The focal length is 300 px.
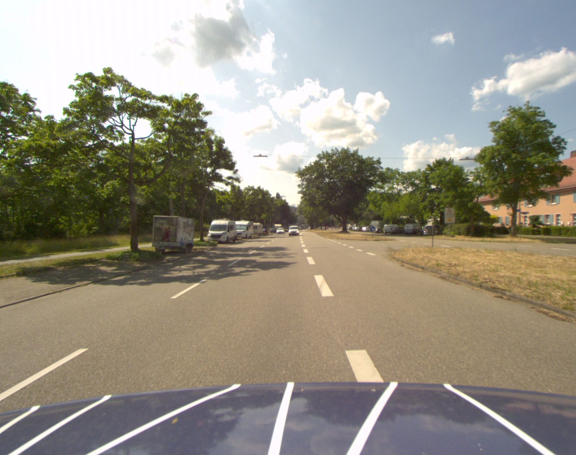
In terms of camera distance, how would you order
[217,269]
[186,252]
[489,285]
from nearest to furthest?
1. [489,285]
2. [217,269]
3. [186,252]

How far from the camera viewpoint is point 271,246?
27526 millimetres

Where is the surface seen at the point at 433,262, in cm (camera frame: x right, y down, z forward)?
(593, 144, 1234)

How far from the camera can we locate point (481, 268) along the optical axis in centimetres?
1039

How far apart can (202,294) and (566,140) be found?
36842 millimetres

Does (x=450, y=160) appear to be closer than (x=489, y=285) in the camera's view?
No

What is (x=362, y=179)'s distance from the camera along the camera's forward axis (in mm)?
54224

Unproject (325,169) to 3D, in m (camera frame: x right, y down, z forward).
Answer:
(7.21, -11.06, 58.64)

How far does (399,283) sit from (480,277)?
7.40 feet

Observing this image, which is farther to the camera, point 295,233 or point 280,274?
point 295,233

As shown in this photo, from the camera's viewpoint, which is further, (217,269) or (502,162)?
(502,162)

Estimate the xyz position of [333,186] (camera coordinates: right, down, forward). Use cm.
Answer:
(837, -754, 5616)

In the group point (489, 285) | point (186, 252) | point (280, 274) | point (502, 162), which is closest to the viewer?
point (489, 285)

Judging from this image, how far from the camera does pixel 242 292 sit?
8.15 meters

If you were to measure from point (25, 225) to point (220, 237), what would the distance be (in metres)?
17.4

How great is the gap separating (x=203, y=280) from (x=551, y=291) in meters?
9.42

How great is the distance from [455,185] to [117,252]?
38.0 meters

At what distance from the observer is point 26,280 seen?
1034 cm

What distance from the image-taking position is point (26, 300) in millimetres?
7797

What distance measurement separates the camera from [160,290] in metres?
8.74

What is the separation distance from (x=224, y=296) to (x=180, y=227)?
12.6 metres

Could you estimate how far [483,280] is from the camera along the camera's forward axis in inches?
324

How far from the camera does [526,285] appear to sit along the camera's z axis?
7.35 meters
